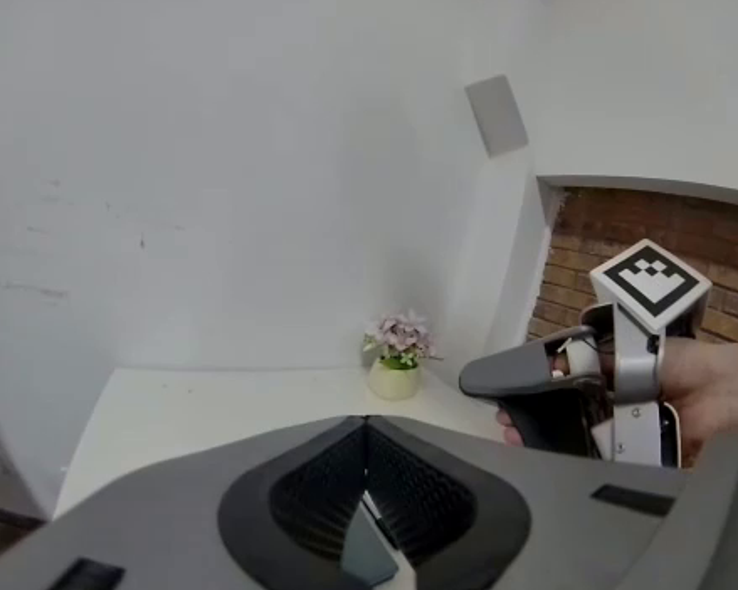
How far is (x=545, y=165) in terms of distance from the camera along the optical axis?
0.654 m

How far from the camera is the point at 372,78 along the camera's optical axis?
0.520 meters

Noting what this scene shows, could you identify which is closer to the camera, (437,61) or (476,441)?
(476,441)

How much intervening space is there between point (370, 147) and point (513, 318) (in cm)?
69.8

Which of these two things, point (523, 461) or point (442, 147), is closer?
point (523, 461)

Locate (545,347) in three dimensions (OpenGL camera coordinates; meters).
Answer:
(0.119, -0.036, -0.151)

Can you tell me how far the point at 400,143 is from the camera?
0.608 m

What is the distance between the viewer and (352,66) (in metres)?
0.488

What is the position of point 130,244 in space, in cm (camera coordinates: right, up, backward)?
(-46.7, 9.4, -37.9)

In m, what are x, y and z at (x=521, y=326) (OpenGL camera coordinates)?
(0.542, -0.117, -0.823)

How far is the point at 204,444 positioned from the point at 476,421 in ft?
1.883

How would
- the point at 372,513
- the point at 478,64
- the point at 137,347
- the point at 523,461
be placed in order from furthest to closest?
the point at 478,64
the point at 137,347
the point at 372,513
the point at 523,461

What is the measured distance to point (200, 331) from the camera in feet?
1.600

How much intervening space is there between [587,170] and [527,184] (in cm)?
18.6

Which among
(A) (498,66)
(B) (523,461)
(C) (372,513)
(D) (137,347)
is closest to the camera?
(B) (523,461)

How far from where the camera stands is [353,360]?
70.3cm

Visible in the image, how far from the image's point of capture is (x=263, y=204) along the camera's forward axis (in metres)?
0.491

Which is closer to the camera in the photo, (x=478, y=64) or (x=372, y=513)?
(x=372, y=513)

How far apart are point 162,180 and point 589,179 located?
3.511 ft

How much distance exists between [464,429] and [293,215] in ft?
2.014

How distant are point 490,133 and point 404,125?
349 millimetres

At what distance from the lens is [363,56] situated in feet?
1.614

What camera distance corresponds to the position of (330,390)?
1.876 ft
